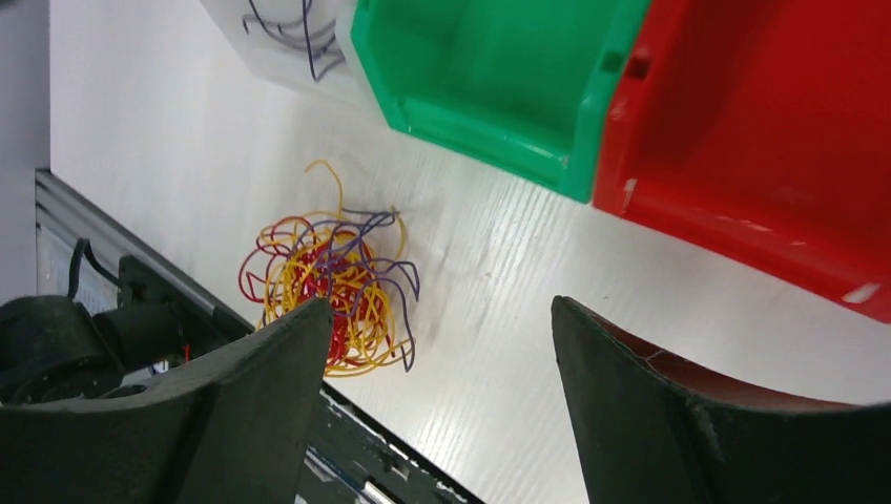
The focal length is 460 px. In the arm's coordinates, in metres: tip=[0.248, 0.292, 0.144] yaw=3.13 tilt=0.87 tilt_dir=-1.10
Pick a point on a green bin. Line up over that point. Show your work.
Green bin: pixel (493, 72)
Where the gripper would land: (549, 255)
Offset right in the picture ≈ -0.033 m
Offset up in the picture ≈ 0.103 m
Picture right, in the arm's axes = (cos(yaw), sin(yaw)) = (cos(3.13), sin(3.13)) = (-1.000, 0.012)
Picture up, in the arm's axes = (-sin(yaw), cos(yaw)) = (-0.012, -1.000)
Move = offset right × picture right + offset up × picture up = -0.033 × (-1.000, 0.012) + 0.103 × (-0.012, -1.000) = (0.032, -0.103) m
New position = tip + move = (0.248, 0.292) + (0.032, -0.103) = (0.280, 0.189) m
Distance to move = √(0.032² + (-0.103)²) = 0.108 m
Lined up to begin with (within 0.02 m)? 0.108 ≥ 0.02, so no
